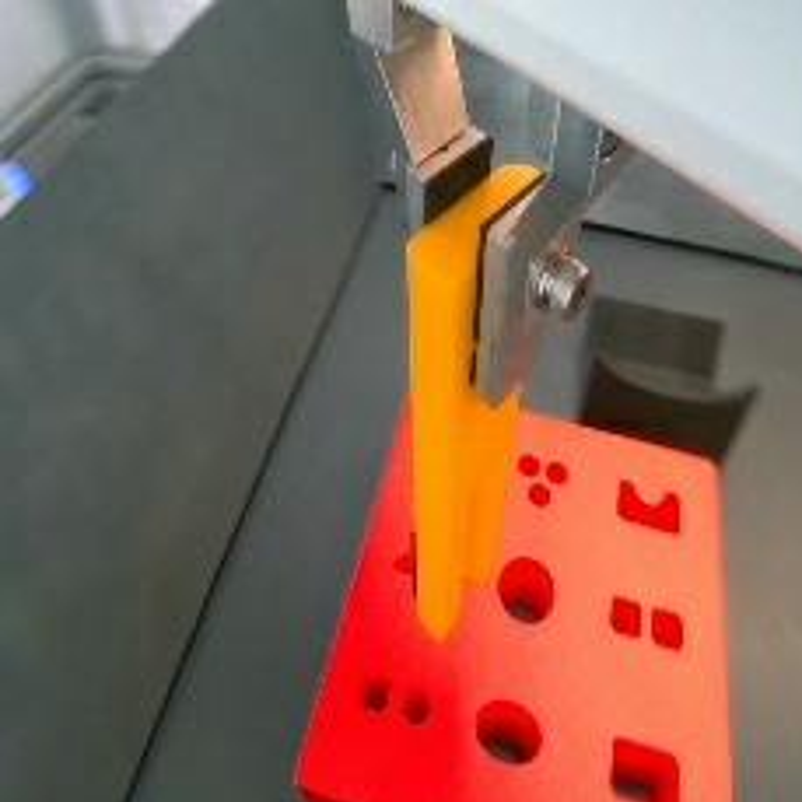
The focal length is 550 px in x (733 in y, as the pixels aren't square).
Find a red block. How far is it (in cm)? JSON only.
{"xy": [572, 730], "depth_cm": 30.6}
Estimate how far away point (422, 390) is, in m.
0.14
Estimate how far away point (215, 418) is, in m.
0.42
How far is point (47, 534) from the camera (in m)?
0.32
